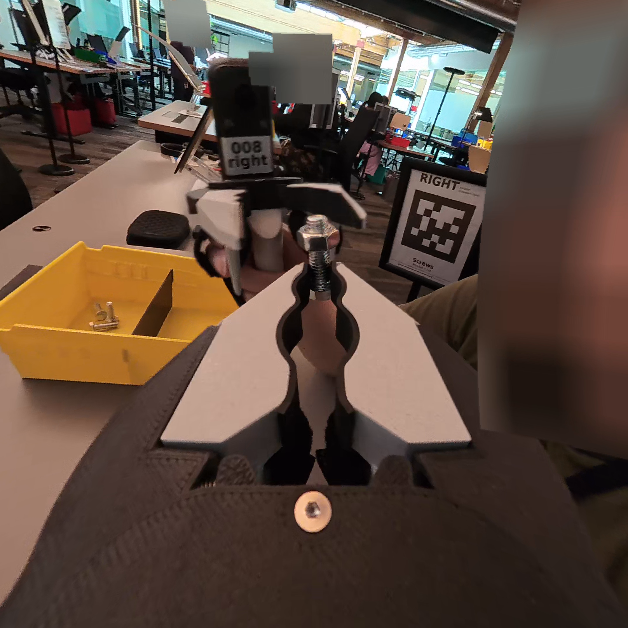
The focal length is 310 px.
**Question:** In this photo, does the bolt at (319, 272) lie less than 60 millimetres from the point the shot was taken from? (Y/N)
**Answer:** N.

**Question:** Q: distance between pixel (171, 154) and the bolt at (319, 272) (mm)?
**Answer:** 1712 millimetres.

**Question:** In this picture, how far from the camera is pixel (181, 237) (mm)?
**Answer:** 834 millimetres.

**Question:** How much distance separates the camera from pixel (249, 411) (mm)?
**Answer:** 73 millimetres.

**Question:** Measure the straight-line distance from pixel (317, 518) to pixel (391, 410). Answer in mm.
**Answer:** 27 millimetres.

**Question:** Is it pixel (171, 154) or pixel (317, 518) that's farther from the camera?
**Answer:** Pixel (171, 154).

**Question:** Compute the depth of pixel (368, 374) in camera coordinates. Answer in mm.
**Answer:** 80 millimetres.

